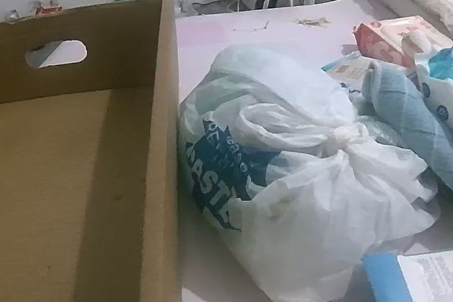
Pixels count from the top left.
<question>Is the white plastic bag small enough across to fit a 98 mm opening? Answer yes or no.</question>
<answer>No</answer>
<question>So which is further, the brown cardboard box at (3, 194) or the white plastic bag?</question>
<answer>The brown cardboard box</answer>
